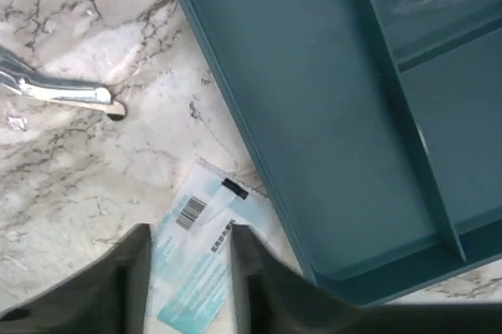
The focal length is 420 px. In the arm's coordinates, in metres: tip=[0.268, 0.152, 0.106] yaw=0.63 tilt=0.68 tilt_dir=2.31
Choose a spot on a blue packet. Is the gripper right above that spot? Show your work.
Blue packet: pixel (200, 264)
Where the gripper would land: (208, 180)
Offset right in the image ~ -0.006 m
Offset up in the image ~ -0.052 m
Image right, in the arm's axes = (cos(yaw), sin(yaw)) = (cos(0.63), sin(0.63)) = (0.808, 0.589)
Image up, in the arm's axes = (-sin(yaw), cos(yaw)) = (-0.589, 0.808)
Move = offset right * image right + offset up * image up = -0.006 * (0.808, 0.589) + (-0.052) * (-0.589, 0.808) = (0.026, -0.046) m
Target = tip + move = (0.268, 0.152) + (0.026, -0.046) = (0.294, 0.106) m
Length of the move = sqrt(0.026**2 + (-0.046)**2) = 0.053 m
Lined up (within 0.02 m)? 0.053 >= 0.02, so no
